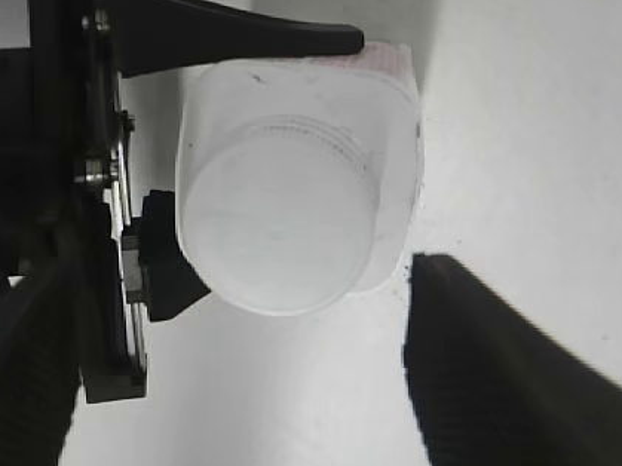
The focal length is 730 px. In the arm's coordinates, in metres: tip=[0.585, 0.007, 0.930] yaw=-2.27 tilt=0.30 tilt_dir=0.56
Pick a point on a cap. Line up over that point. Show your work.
Cap: pixel (278, 208)
Spot straight below the gripper: (276, 247)
Error right in the image ≈ 0.000 m
Error up in the image ≈ 0.008 m
Image right, in the arm's axes = (cos(yaw), sin(yaw)) = (cos(-2.27), sin(-2.27)) = (-0.644, -0.765)
Image up, in the arm's axes = (-sin(yaw), cos(yaw)) = (0.765, -0.644)
Move = error right × image right + error up × image up = 0.000 × (-0.644, -0.765) + 0.008 × (0.765, -0.644) = (0.006, -0.005) m
Goal = tip + move = (0.585, 0.007) + (0.006, -0.005) = (0.591, 0.002) m
Distance to move = √(0.006² + (-0.005)²) = 0.008 m
Already lined up (within 0.02 m)? 0.008 < 0.02, so yes
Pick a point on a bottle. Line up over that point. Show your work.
Bottle: pixel (395, 147)
Spot straight below the gripper: (276, 247)
Error right in the image ≈ 0.020 m
Error up in the image ≈ 0.013 m
Image right, in the arm's axes = (cos(yaw), sin(yaw)) = (cos(-2.27), sin(-2.27)) = (-0.644, -0.765)
Image up, in the arm's axes = (-sin(yaw), cos(yaw)) = (0.765, -0.644)
Move = error right × image right + error up × image up = 0.020 × (-0.644, -0.765) + 0.013 × (0.765, -0.644) = (-0.003, -0.024) m
Goal = tip + move = (0.585, 0.007) + (-0.003, -0.024) = (0.582, -0.017) m
Distance to move = √((-0.003)² + (-0.024)²) = 0.024 m
Already lined up (within 0.02 m)? 0.024 ≥ 0.02, so no
